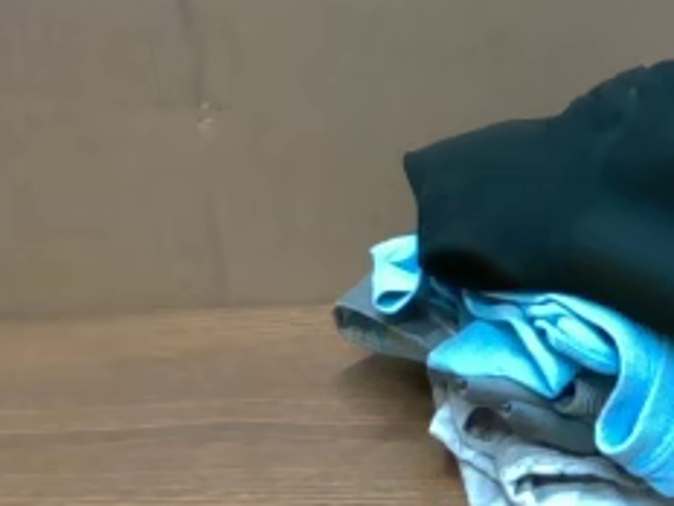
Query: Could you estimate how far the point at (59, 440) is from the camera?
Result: 49.2 cm.
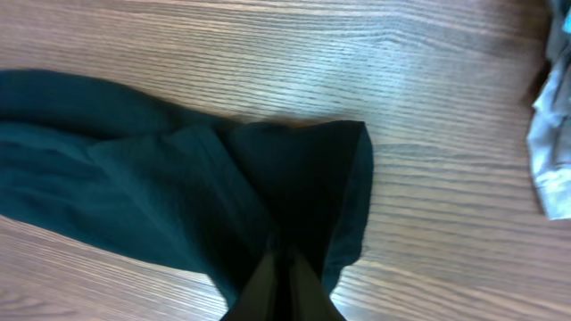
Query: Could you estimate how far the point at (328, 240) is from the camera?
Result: 27.0 cm.
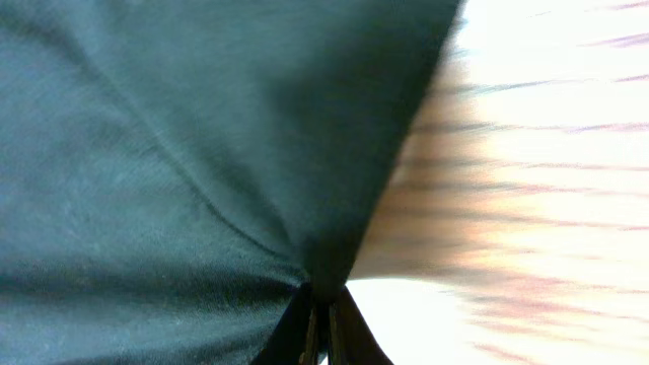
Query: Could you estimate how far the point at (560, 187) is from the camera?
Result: 8.6 cm.
